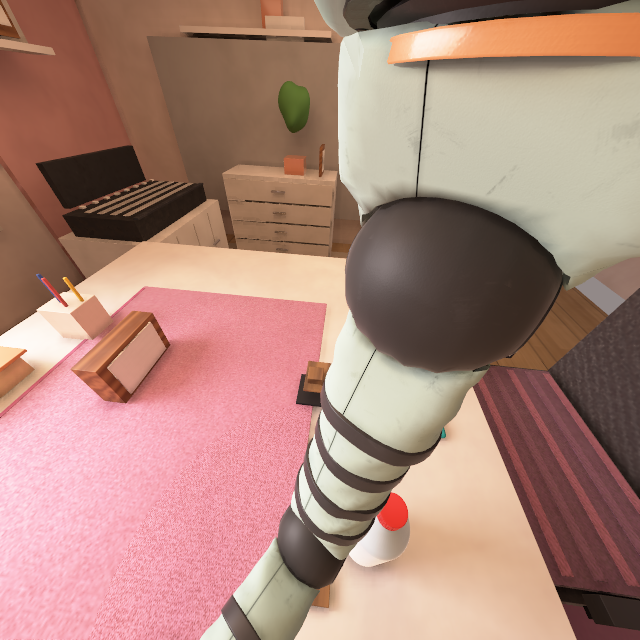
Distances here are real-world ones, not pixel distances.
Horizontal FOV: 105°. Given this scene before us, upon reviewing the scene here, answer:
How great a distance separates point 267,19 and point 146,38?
50.21 inches

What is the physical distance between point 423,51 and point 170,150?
4.07 meters

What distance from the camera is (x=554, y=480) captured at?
2.928 feet

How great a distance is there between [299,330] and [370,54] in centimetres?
105.1

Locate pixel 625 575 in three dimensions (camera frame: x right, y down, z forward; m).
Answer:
(0.894, 0.747, 0.711)

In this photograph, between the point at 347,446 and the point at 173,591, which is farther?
the point at 173,591

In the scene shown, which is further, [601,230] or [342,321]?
[342,321]

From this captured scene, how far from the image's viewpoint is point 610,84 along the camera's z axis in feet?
0.19

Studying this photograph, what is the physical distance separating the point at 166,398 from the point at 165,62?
3373mm

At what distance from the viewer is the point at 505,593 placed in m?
0.54

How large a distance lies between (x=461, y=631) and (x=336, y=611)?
25.7 cm

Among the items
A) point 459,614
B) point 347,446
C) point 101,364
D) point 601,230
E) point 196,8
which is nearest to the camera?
point 601,230

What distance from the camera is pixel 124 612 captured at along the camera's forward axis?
1.628 ft

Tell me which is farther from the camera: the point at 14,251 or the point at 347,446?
the point at 14,251

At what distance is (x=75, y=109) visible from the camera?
2390mm

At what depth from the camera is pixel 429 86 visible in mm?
77

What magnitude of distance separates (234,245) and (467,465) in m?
3.47

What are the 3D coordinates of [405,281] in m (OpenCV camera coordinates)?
(0.039, -0.018, 0.112)

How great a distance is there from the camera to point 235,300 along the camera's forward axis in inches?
49.68

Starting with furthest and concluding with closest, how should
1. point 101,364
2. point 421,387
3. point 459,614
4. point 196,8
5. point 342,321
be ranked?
point 196,8
point 342,321
point 101,364
point 459,614
point 421,387

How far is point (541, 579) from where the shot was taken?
558mm

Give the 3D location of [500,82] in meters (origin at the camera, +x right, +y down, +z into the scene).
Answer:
(0.050, -0.066, 0.067)

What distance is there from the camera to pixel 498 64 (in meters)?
0.07
